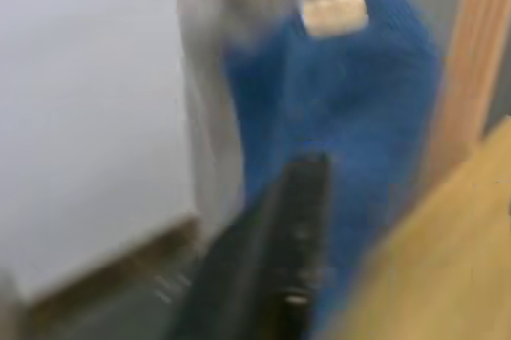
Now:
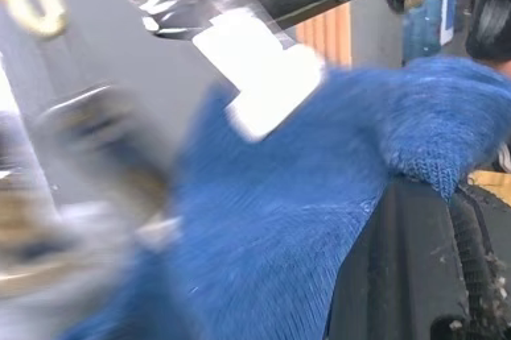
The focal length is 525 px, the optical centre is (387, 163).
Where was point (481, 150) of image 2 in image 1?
moved
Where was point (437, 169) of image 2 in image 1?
moved
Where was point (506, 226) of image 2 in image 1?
on the gripper
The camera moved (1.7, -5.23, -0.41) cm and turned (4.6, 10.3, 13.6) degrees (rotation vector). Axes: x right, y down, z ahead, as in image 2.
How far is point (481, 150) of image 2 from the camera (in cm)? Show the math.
Same point in image 1: it moved, so can't triangulate
Depth ≈ 9.5 cm
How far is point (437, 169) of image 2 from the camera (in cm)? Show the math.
Same point in image 1: it moved, so can't triangulate
Depth ≈ 8.9 cm
